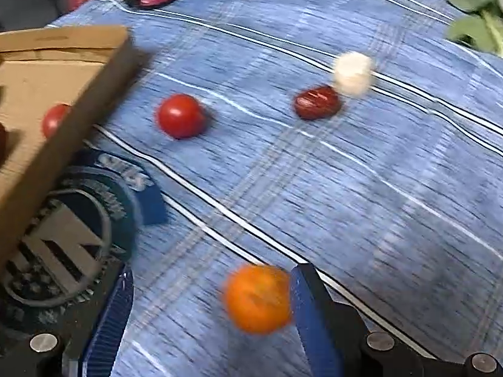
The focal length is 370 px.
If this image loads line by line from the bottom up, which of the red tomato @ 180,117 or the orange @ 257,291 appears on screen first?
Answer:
The orange
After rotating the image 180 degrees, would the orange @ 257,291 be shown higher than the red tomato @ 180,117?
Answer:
Yes
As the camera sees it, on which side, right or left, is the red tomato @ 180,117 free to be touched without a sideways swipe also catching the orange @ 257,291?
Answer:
Left
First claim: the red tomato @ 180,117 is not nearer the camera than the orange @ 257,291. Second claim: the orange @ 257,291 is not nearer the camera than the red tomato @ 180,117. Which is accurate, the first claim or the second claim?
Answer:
The first claim
